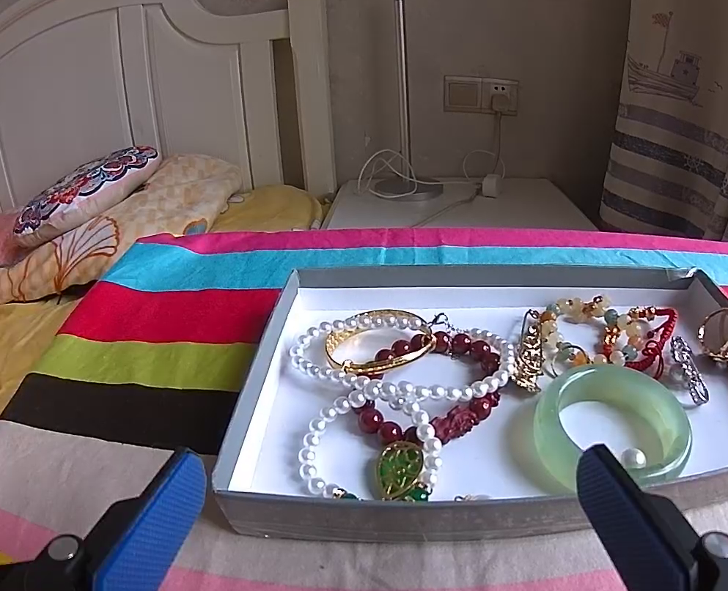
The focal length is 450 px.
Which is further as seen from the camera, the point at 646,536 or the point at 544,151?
the point at 544,151

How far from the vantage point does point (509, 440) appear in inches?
7.57

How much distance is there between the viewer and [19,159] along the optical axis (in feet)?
3.42

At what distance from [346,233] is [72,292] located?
62.8 cm

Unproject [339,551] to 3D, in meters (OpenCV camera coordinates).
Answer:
(-0.011, 0.098, 0.154)

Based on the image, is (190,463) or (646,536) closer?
(646,536)

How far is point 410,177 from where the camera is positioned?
98.4cm

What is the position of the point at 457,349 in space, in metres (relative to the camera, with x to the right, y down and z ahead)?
(0.052, 0.030, 0.245)

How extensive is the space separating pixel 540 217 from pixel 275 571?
0.80 metres

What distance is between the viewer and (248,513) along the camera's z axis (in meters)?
0.15

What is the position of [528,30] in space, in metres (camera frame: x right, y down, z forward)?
(0.365, -0.618, 0.858)

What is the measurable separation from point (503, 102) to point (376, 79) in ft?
0.98

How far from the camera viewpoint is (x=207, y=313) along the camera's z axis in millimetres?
313

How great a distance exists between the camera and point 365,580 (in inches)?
5.60

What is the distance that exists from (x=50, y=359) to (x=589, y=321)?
1.235ft

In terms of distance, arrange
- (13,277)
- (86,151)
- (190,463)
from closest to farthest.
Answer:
(190,463), (13,277), (86,151)

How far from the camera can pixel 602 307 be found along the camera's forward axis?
10.23 inches

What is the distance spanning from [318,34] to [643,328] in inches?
35.41

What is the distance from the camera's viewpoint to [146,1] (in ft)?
2.73

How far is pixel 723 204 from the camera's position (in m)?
0.51

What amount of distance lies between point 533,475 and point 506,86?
3.236 ft

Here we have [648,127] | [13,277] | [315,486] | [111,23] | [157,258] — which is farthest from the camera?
[111,23]

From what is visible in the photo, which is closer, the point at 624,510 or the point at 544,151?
the point at 624,510
